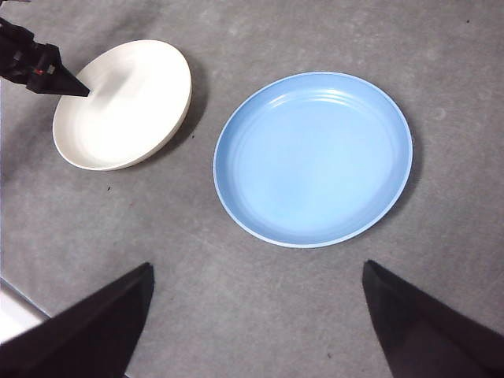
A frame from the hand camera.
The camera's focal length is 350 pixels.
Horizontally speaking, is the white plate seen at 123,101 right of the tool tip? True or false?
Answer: False.
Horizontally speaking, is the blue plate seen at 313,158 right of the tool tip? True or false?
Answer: True.
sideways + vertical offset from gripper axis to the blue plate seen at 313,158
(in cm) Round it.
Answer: Right by 6 centimeters / down by 4 centimeters.
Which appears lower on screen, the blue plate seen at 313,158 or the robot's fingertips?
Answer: The robot's fingertips.
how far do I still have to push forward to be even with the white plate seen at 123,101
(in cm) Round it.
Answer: ~39 centimeters.
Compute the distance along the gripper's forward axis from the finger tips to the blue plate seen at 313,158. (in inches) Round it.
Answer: ~10 inches.
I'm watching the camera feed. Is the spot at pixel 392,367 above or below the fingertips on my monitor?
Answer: Below.
